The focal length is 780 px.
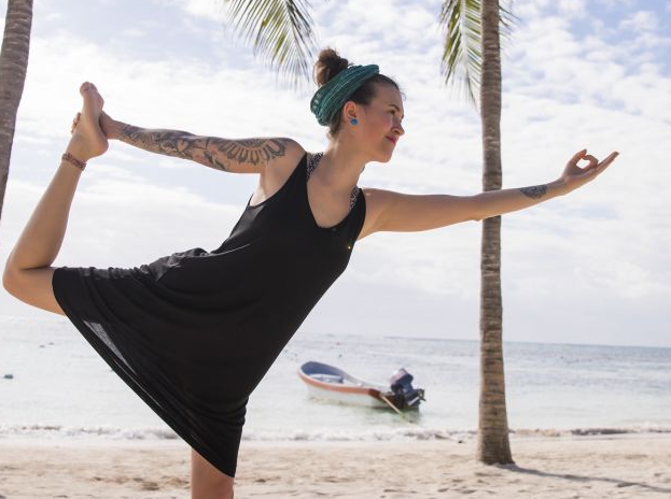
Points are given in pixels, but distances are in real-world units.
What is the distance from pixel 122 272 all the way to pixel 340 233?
826 mm

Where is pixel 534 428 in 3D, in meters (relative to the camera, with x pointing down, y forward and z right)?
(4.89, 21.33, 5.42)

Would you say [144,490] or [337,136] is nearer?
[337,136]

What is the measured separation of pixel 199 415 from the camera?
2.73 m

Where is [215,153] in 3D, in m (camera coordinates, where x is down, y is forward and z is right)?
(-0.36, 2.86, -0.44)

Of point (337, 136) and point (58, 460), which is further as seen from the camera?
point (58, 460)

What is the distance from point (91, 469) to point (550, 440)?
11063 mm

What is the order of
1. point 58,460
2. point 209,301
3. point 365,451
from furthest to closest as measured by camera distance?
point 365,451 → point 58,460 → point 209,301

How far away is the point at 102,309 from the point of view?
9.11 feet

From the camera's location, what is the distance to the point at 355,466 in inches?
439

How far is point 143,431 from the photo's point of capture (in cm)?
1610

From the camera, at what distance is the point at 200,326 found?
2669 mm

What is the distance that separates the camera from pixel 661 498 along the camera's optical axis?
8.22 m

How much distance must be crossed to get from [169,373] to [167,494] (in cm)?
570

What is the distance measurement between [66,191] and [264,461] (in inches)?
369

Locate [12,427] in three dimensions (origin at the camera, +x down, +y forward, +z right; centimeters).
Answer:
(403, 1715, -730)

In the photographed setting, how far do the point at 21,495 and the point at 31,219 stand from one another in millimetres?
5639

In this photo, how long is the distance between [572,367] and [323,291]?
71177 mm

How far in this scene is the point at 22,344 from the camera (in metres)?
63.5

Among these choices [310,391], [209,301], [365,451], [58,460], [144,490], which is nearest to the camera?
[209,301]

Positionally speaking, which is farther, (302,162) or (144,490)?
(144,490)

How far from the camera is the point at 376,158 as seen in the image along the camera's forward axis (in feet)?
9.76

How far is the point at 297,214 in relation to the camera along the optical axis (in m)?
2.76
